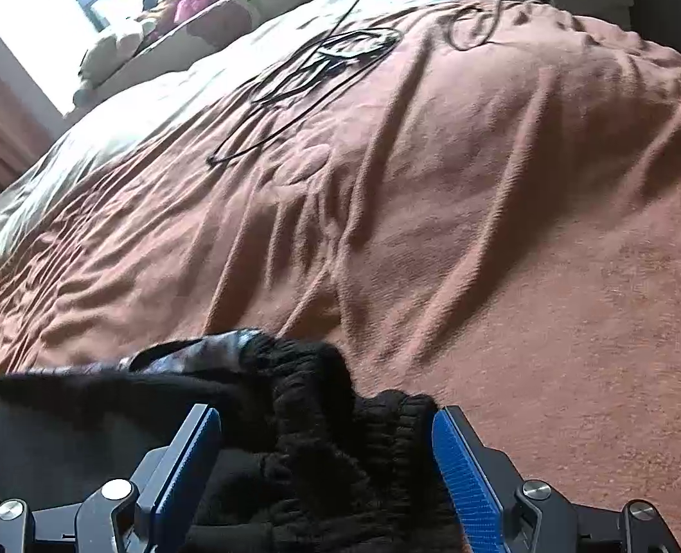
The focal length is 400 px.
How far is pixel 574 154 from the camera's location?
0.226 metres

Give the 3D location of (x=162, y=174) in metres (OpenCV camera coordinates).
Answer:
(-0.232, -0.138, 0.487)

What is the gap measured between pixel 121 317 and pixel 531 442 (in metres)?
0.329

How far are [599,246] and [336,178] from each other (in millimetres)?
187

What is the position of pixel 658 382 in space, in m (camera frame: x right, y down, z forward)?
(0.139, 0.041, 0.131)

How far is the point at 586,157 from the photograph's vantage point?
0.731 ft

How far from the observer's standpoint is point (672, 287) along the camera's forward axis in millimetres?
154

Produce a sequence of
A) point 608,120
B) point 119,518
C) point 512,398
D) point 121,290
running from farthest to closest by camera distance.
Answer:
point 121,290 > point 608,120 > point 512,398 > point 119,518

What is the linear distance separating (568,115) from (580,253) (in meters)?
0.118

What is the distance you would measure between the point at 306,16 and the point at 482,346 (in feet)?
2.891

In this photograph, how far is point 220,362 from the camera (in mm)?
169

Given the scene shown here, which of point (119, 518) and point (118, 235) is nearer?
point (119, 518)

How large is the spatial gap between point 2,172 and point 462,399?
1332mm

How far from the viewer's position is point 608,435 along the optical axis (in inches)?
5.05

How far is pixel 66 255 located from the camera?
0.492m

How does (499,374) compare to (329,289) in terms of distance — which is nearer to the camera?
(499,374)

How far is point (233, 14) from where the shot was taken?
94.7cm

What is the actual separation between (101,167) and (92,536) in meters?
0.708

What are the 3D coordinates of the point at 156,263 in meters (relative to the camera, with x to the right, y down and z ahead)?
(-0.166, -0.014, 0.342)

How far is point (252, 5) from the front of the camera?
947 mm

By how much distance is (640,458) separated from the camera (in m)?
0.116

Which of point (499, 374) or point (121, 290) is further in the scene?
point (121, 290)

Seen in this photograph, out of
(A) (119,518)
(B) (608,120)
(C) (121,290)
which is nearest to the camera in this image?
(A) (119,518)
